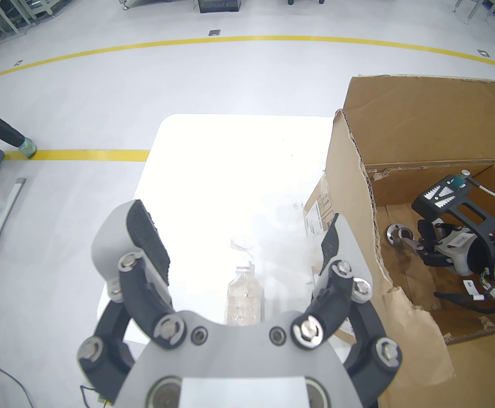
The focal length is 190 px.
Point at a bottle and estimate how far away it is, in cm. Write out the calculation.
Position in the image: (242, 297)
Endpoints: (227, 293), (263, 293)
Span in the image = 263 − 227 = 36 px
Real span ≈ 6.8 cm
Depth = focal length × real span / span in the image = 190 × 6.8 / 36 = 35.9 cm
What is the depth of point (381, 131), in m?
0.24
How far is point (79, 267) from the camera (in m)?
1.00
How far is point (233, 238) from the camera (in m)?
0.40
